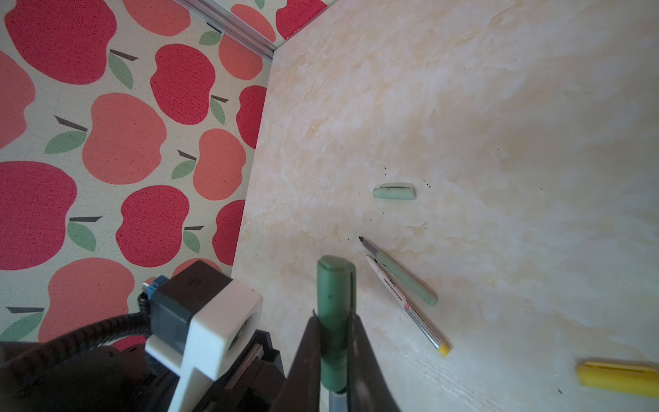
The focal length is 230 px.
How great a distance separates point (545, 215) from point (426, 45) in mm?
239

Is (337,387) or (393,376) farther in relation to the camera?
(393,376)

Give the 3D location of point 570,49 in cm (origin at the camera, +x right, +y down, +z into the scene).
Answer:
(20.8, -12.0, 20.1)

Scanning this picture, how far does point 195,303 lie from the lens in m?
0.112

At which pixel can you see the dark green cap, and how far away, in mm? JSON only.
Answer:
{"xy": [335, 285], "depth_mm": 82}

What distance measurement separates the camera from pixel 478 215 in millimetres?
230

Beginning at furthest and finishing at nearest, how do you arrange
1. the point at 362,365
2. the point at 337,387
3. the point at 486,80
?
the point at 486,80 → the point at 337,387 → the point at 362,365

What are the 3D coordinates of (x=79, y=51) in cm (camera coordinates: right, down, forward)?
(-51.1, -27.2, 46.3)

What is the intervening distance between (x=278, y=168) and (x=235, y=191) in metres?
0.224

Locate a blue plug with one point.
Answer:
(151, 288)

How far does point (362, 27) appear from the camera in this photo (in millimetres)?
407

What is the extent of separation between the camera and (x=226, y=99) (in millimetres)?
659

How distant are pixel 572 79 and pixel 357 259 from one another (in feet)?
0.917

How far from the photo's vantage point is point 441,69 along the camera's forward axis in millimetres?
285

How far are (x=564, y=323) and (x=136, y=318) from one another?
0.945 ft

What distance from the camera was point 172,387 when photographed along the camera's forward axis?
160 millimetres

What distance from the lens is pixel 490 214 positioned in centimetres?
22.3

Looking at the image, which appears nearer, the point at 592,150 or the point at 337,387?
the point at 337,387

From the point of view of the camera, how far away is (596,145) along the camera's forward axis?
0.591ft
